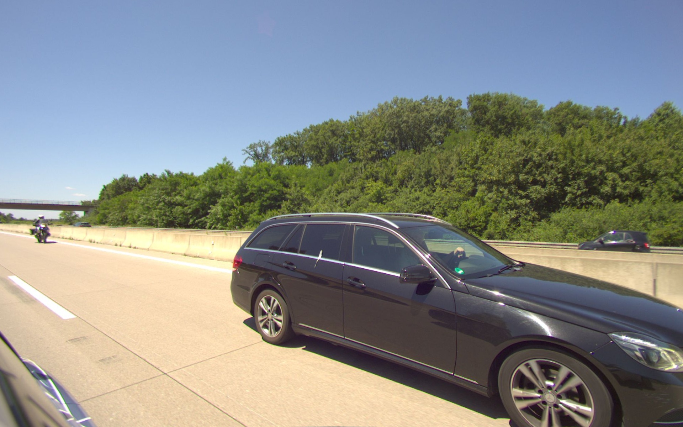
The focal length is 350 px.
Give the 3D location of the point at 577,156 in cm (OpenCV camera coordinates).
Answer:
(2021, -460, 2975)

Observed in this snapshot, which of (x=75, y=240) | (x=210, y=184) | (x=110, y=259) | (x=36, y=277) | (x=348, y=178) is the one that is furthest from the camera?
(x=210, y=184)

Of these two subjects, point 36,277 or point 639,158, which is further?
point 639,158

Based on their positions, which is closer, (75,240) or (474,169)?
(75,240)

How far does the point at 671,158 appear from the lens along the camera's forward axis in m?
25.3

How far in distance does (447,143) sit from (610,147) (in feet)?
102

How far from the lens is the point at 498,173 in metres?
30.5

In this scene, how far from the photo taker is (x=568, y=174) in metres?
29.2

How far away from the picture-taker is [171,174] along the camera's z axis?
6540cm

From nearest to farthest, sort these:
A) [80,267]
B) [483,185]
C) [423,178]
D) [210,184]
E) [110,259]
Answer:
[80,267], [110,259], [483,185], [423,178], [210,184]

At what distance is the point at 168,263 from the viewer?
11530 millimetres

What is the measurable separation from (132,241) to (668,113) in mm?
49911

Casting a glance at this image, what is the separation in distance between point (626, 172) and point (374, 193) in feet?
67.6

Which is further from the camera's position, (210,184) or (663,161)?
(210,184)

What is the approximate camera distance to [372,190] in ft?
127

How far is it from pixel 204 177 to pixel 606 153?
56.6 metres

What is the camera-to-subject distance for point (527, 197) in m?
30.7

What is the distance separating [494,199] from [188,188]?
5270 centimetres

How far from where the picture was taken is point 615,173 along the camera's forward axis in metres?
26.8

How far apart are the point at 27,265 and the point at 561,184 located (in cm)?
3360

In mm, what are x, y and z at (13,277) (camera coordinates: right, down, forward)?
(-8304, 1623, 9137)

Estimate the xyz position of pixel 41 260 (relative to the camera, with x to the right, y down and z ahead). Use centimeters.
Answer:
(-1079, 172, 1299)

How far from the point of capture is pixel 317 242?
566 centimetres
